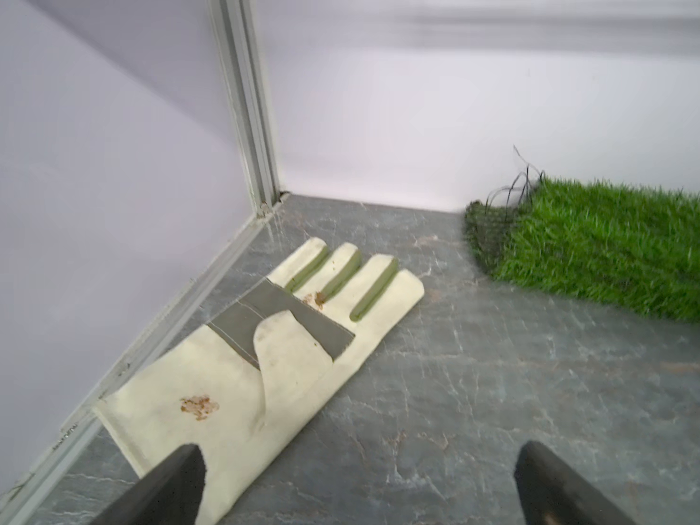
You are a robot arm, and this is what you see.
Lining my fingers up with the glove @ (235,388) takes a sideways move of 8.7 centimetres to the left.
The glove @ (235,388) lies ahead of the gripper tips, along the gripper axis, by 11.8 centimetres.
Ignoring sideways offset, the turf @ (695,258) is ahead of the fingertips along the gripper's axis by 19.1 centimetres.
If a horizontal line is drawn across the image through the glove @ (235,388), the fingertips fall below it.
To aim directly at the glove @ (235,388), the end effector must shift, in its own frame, down.
